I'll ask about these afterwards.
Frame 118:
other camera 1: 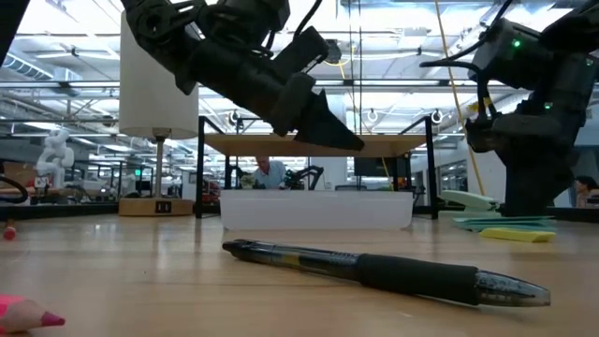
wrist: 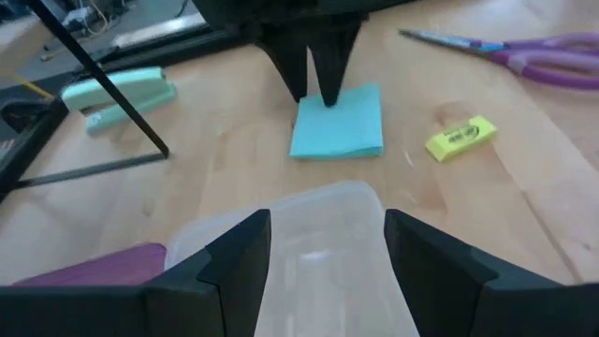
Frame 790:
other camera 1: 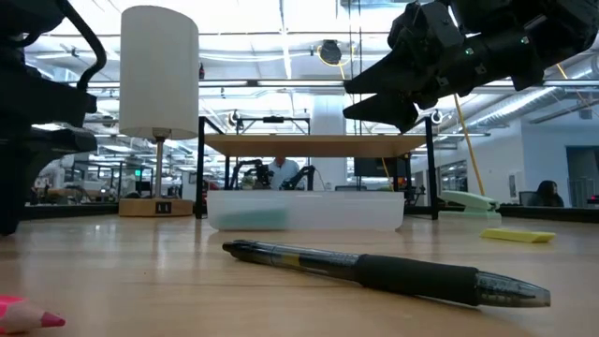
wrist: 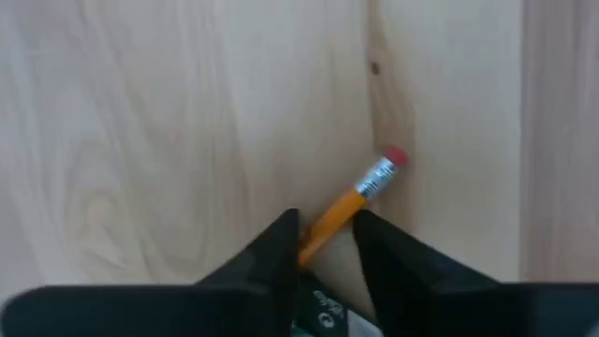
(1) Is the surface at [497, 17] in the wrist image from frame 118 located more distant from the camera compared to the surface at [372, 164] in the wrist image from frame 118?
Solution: yes
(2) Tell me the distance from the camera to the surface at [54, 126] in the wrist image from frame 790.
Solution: about 9.7 centimetres
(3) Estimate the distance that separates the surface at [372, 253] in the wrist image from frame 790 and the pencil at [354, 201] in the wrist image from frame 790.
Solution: about 1.6 centimetres
